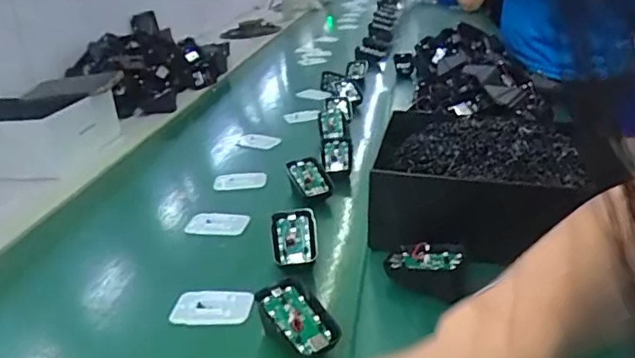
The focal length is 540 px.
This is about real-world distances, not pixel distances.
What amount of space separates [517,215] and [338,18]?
1.658m

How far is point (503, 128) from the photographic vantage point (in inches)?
23.74

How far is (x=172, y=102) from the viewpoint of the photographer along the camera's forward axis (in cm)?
100.3

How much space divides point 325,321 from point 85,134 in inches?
22.45

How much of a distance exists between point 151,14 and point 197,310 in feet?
3.827

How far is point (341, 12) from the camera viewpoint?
6.947ft

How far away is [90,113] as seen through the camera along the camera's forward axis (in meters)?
0.804

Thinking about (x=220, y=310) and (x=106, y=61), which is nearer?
(x=220, y=310)

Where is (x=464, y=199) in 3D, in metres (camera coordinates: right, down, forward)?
(0.133, 0.019, 0.489)

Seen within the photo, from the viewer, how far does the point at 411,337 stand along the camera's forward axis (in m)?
0.462

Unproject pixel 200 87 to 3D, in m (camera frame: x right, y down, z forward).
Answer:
(-0.252, -0.197, 1.155)

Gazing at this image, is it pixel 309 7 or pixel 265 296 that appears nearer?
pixel 265 296

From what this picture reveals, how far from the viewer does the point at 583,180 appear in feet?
1.629

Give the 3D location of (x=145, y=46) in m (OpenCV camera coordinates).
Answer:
(-0.371, -0.286, 1.152)

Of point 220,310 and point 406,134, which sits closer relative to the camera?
point 220,310

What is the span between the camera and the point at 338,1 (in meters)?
2.284

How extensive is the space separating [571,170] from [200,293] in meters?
0.367

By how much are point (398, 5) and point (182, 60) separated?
124.7 centimetres

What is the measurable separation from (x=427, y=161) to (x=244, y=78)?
88.0 centimetres

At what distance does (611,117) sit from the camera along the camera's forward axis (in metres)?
0.876

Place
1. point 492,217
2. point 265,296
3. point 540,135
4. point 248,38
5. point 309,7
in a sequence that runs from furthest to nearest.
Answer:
point 309,7 > point 248,38 > point 540,135 > point 492,217 > point 265,296

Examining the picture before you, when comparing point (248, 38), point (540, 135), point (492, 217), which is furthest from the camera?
point (248, 38)

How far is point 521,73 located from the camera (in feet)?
3.559
